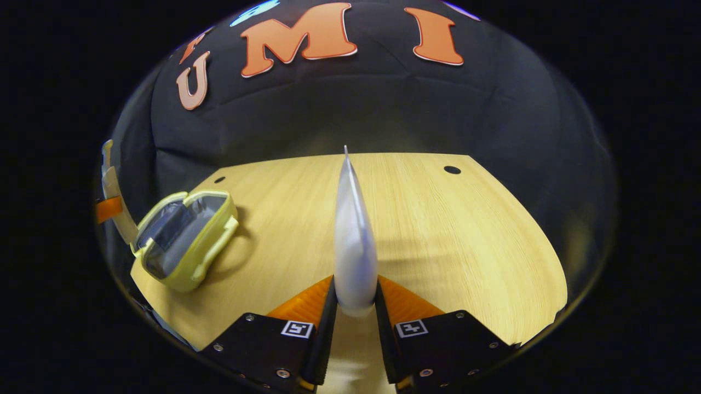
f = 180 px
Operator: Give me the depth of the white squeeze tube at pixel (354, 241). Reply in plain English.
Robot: The white squeeze tube at pixel (354, 241) has a depth from the camera of 3.9 inches.
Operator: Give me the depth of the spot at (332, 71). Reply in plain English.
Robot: The spot at (332, 71) has a depth from the camera of 14.2 inches.
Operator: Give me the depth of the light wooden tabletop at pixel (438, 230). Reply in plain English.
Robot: The light wooden tabletop at pixel (438, 230) has a depth from the camera of 11.8 inches.
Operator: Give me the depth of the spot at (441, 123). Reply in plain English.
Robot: The spot at (441, 123) has a depth from the camera of 18.7 inches.
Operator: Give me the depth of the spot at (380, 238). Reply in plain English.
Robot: The spot at (380, 238) has a depth from the camera of 11.8 inches.
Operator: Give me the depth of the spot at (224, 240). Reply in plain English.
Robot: The spot at (224, 240) has a depth from the camera of 10.9 inches.
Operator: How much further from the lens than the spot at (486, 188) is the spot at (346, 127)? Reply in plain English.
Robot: Behind the spot at (486, 188), at a greater camera distance, sits the spot at (346, 127), by 5.2 inches.
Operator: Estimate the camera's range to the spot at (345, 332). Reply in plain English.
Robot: The picture puts the spot at (345, 332) at a depth of 6.5 inches.
